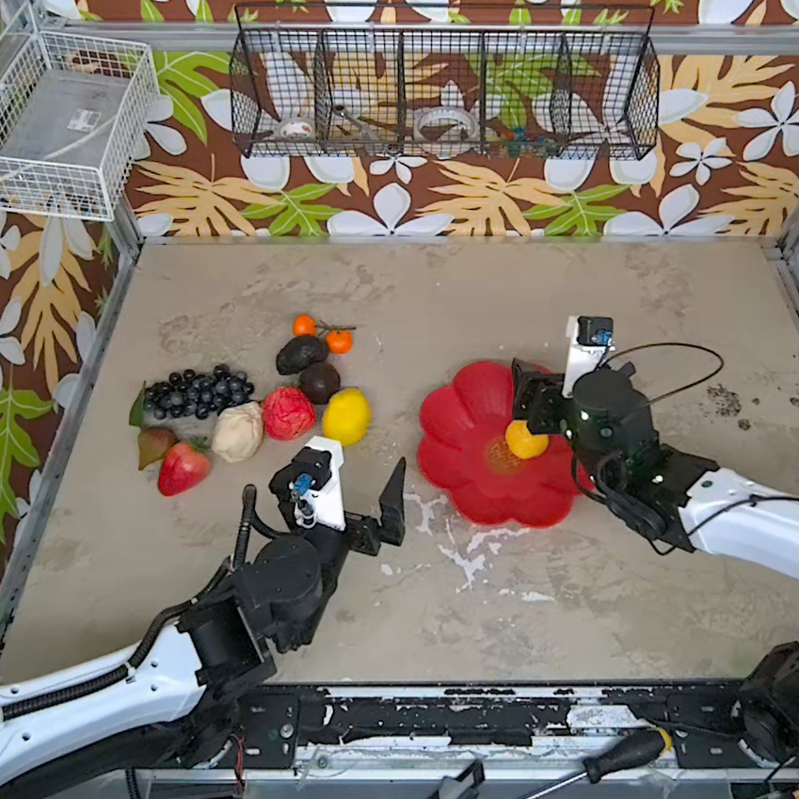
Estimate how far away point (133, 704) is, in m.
0.54
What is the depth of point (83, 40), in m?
0.91
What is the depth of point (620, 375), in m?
0.66
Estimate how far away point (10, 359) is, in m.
0.91
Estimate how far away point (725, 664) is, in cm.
80.6
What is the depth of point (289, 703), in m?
0.77
